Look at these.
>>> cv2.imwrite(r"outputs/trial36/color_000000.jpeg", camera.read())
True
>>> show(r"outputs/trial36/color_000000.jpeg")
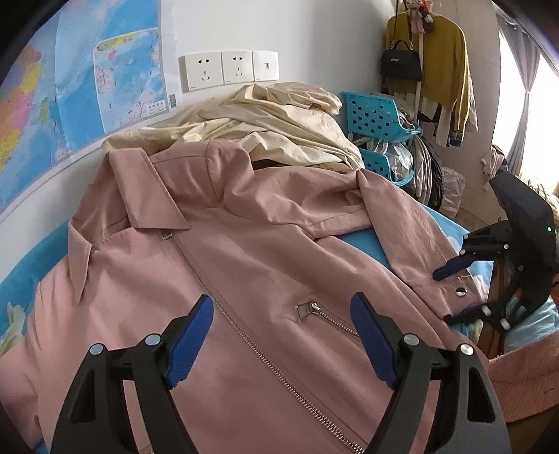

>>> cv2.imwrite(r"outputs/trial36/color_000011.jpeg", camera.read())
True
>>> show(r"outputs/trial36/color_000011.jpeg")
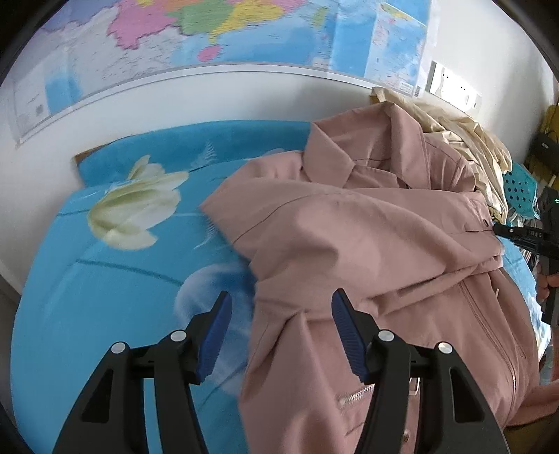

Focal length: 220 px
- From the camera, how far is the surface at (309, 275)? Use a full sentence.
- From where the picture was taken, the surface at (309, 275) is about 14.9 centimetres away.
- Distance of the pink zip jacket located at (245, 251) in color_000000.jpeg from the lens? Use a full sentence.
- The estimated depth of the pink zip jacket located at (245, 251) in color_000000.jpeg from the camera is 23.7 centimetres.
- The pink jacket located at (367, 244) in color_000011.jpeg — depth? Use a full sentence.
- The distance between the lens and the pink jacket located at (367, 244) in color_000011.jpeg is 16.1 centimetres.
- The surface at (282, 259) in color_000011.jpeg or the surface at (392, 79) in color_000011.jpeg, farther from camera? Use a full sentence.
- Between the surface at (282, 259) in color_000011.jpeg and the surface at (392, 79) in color_000011.jpeg, the more distant from the lens is the surface at (392, 79) in color_000011.jpeg.
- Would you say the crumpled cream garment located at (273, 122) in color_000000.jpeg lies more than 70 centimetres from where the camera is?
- No.
